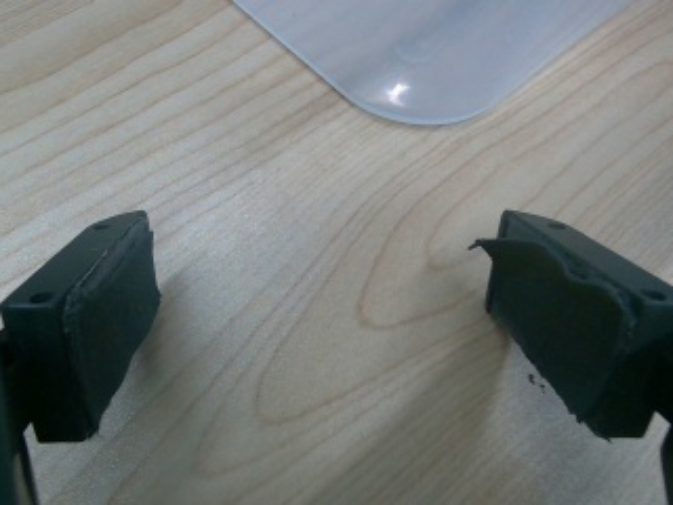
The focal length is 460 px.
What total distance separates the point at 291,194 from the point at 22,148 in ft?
0.24

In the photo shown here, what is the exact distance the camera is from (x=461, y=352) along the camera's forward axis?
106mm

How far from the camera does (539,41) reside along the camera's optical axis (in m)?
0.15

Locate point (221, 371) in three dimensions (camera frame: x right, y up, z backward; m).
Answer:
(-0.025, -0.026, -0.097)

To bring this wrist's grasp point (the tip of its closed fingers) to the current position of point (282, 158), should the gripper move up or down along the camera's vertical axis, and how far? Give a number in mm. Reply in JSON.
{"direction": "up", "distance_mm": 27}

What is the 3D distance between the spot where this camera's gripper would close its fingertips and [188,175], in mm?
44

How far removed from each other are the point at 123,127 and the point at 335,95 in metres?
0.06

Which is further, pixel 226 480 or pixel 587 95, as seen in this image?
pixel 587 95

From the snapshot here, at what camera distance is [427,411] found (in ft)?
0.33

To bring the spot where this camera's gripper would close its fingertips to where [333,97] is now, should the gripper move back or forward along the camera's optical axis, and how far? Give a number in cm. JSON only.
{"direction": "forward", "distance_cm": 2.0}

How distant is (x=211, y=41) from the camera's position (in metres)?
0.14

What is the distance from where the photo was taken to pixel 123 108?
0.401 ft

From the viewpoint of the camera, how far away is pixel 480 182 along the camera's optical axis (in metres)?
0.13

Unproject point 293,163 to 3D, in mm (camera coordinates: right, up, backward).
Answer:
(-12, 24, -121)

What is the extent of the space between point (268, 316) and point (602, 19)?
14.7cm

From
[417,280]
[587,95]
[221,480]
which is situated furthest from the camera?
[587,95]

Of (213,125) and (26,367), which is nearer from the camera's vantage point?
(26,367)

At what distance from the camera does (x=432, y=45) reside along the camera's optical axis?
0.14 meters

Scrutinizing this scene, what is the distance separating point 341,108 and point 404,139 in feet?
0.07

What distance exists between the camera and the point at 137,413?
92mm

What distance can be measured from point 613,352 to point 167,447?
0.265 ft

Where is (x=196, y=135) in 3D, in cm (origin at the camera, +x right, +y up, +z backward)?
(-3.8, 3.2, -12.1)

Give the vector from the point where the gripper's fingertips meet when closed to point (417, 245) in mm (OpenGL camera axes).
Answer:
(21, 4, -4)

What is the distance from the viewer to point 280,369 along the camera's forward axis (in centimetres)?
9.9

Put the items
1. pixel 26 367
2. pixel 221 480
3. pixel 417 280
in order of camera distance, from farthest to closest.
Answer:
pixel 417 280 > pixel 221 480 > pixel 26 367

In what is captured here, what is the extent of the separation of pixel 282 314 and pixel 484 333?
1.84 inches

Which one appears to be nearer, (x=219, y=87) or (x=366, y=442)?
(x=366, y=442)
